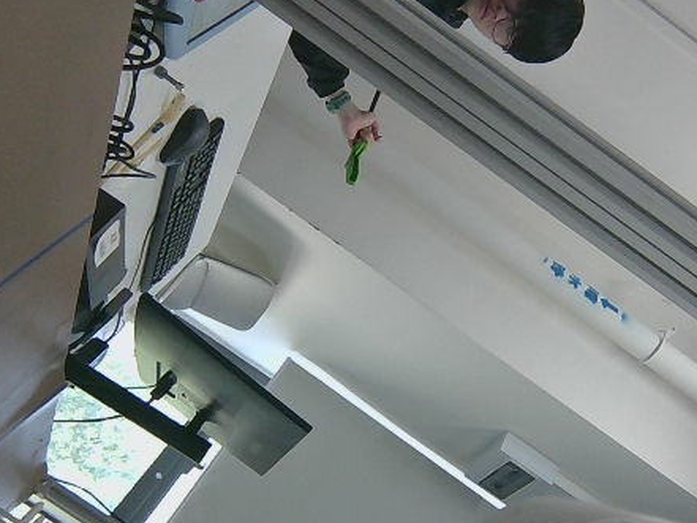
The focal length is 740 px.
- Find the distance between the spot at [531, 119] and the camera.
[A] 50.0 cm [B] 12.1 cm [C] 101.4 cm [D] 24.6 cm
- [A] 50.0 cm
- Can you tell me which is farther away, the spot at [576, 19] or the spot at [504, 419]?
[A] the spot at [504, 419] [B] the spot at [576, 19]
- [A] the spot at [504, 419]
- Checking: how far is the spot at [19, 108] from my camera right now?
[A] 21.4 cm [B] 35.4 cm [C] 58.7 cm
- [C] 58.7 cm
